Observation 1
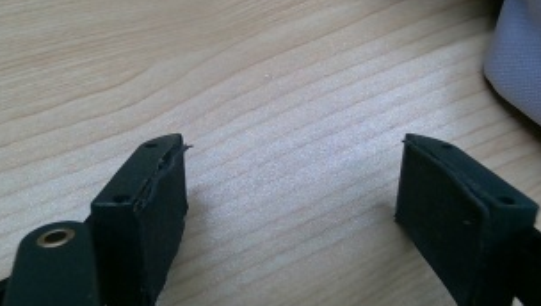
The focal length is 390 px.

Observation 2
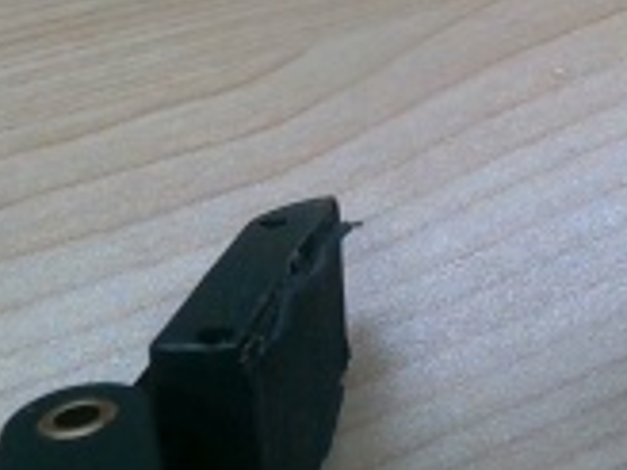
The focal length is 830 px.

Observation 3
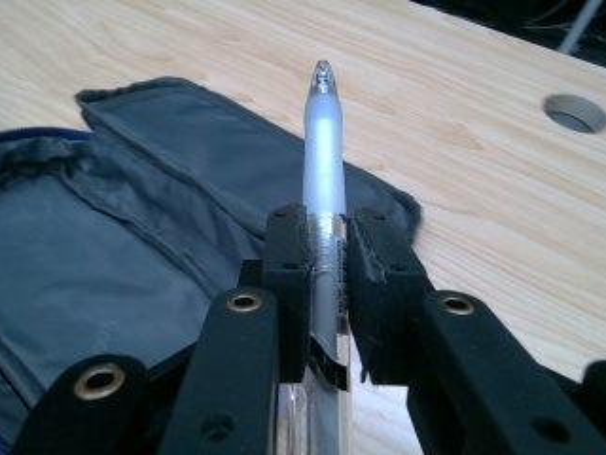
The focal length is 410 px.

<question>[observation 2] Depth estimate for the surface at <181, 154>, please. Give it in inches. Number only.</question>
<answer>5.1</answer>
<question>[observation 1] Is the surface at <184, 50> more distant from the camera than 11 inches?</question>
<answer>No</answer>
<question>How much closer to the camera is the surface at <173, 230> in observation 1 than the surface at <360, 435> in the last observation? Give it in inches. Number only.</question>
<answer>3.9</answer>
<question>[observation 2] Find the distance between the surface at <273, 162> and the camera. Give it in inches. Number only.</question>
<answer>5.0</answer>
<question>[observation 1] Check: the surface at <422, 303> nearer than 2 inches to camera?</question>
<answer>No</answer>
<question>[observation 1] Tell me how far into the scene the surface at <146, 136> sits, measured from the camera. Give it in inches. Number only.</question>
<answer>4.6</answer>
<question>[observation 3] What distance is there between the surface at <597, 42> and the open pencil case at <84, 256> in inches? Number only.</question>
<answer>74.1</answer>
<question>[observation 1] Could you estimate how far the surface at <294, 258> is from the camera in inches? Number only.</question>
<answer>4.0</answer>
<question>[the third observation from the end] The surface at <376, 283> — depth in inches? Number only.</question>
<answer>3.9</answer>
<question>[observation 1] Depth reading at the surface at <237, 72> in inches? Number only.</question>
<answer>5.2</answer>
